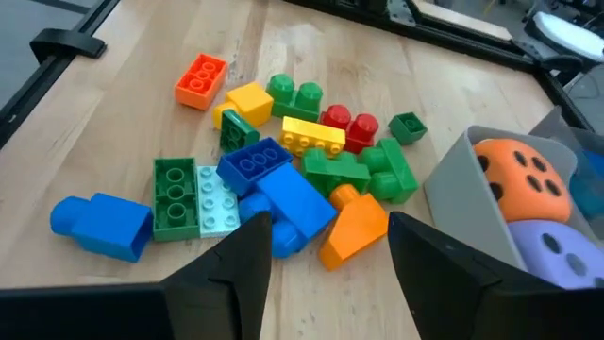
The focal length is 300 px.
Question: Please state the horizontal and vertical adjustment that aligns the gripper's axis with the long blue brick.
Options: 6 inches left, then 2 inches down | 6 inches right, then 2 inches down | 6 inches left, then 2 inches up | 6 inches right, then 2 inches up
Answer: 6 inches left, then 2 inches down

